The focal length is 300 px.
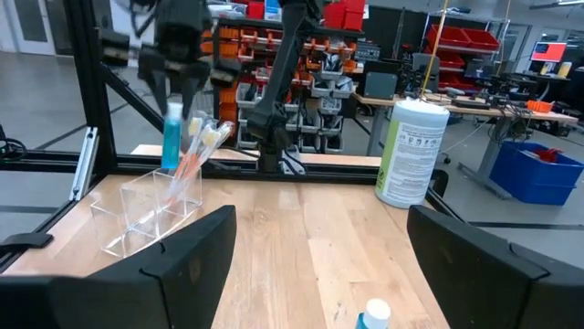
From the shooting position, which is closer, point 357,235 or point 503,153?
point 357,235

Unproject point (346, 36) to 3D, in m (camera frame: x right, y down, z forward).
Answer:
(0.375, -0.919, 2.071)

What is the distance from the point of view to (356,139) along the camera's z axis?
3594mm

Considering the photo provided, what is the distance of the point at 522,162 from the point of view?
254.4 cm

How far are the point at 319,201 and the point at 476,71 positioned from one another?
193.64 inches

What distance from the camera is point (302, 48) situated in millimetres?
649

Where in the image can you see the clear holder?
[151, 208]

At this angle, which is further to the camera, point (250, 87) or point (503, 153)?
point (503, 153)

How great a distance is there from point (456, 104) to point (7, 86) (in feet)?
17.726

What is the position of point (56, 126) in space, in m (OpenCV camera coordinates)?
(-2.403, -0.396, 2.929)

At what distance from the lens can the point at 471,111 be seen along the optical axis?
2.289 metres

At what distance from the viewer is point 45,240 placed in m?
0.432

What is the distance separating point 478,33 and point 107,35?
5551mm

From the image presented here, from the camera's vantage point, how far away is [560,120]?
230.4cm

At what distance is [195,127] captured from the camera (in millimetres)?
463

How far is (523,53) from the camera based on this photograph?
4.836 metres

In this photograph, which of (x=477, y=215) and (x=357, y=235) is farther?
(x=477, y=215)

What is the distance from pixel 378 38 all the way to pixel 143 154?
4.803m
